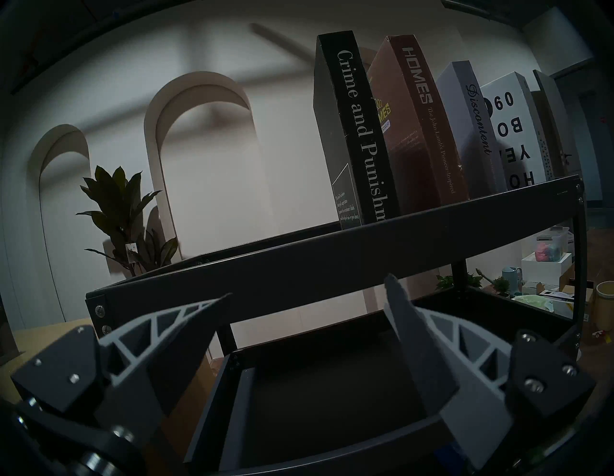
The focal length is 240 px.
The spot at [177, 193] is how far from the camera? 1.75 meters
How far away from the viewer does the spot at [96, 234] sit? 1.65 meters
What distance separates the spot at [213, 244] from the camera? 1.79 meters
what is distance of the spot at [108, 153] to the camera 1.49 meters
